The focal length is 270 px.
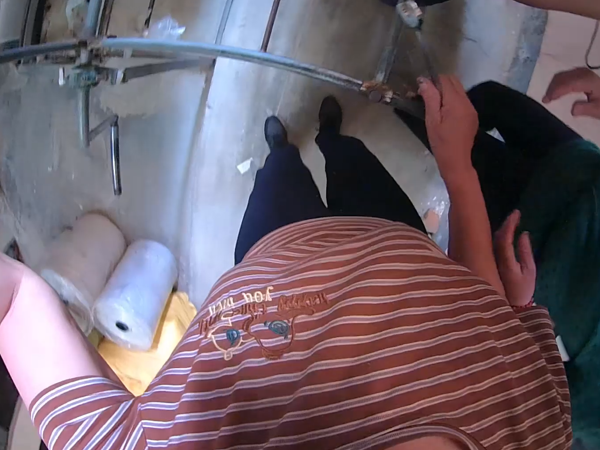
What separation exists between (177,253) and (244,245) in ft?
5.156

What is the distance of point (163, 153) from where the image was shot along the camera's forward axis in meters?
1.467

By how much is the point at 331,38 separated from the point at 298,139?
1.555 feet

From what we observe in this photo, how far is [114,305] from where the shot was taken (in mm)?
1306

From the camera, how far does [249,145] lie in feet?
4.470

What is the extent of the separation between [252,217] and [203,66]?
1040 mm

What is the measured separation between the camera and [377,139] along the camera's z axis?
111.9cm

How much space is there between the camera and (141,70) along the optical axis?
110.6 centimetres

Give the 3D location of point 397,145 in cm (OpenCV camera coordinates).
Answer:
(44.1, -35.5, 113.7)

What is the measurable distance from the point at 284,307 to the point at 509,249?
31.4 cm

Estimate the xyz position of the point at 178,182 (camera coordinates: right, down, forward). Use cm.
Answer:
(-77.1, -26.2, 159.1)

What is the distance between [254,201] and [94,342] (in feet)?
5.637

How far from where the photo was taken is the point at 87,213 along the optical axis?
5.292 feet

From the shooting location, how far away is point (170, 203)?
1.673m

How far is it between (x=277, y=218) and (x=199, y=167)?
1070mm

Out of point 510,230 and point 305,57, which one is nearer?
point 510,230

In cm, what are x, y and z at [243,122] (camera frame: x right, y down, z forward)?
(-28.2, -51.3, 127.8)

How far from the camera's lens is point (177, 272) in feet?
6.308

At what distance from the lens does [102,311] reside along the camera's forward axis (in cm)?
132.3
